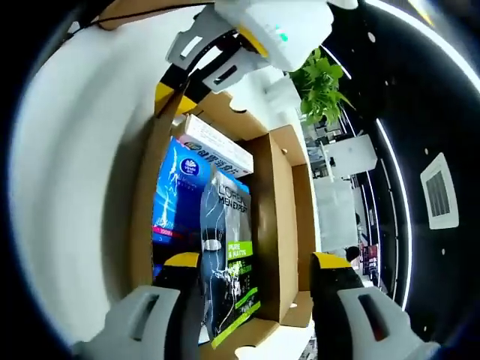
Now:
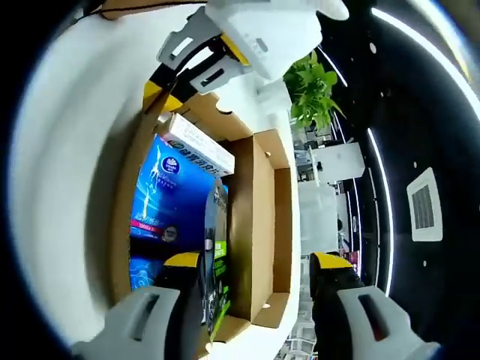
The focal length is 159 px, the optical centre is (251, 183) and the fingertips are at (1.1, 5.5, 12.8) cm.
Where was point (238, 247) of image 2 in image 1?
[264, 247]
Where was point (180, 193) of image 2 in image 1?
[201, 195]
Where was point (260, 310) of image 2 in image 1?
[288, 310]
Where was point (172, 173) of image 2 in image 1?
[191, 175]
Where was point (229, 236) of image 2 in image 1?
[254, 236]
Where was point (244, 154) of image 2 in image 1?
[261, 153]
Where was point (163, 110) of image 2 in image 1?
[176, 112]
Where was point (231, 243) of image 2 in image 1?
[257, 244]
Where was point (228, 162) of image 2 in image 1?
[247, 161]
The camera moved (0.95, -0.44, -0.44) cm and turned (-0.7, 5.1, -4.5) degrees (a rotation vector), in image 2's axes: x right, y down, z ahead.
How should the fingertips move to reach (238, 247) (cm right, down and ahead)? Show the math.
Same point in image 1: (264, 247)
Lens distortion: small
With the camera's turn undone = (264, 247) rotated by (0.7, -5.1, 4.5) degrees = (245, 245)
Shift in x = 245 - 238 = 7 px, too small to triangulate
Estimated depth ≈ 19.7 cm
Right of the camera ≈ -1.6 cm
Down from the camera ≈ 8.5 cm
From the fingertips = (right, down, depth) - fingertips = (-1.6, 8.5, 19.7) - (1.1, 5.5, 12.8) = (-2.7, 3.0, 6.9) cm
If I closed now, would that point be between the fingertips? no
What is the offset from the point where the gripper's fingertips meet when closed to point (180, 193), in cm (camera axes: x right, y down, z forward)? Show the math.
Same point in image 1: (201, 195)
Lens distortion: small
With the camera's turn undone = (201, 195) rotated by (0.7, -5.1, 4.5) degrees = (184, 189)
Shift in x = 184 - 180 = 4 px, too small to triangulate
Estimated depth ≈ 14.6 cm
Right of the camera ≈ -7.0 cm
Down from the camera ≈ 1.0 cm
From the fingertips = (right, down, depth) - fingertips = (-7.0, 1.0, 14.6) - (1.1, 5.5, 12.8) = (-8.1, -4.5, 1.8) cm
If I closed now, would that point be between the fingertips? no
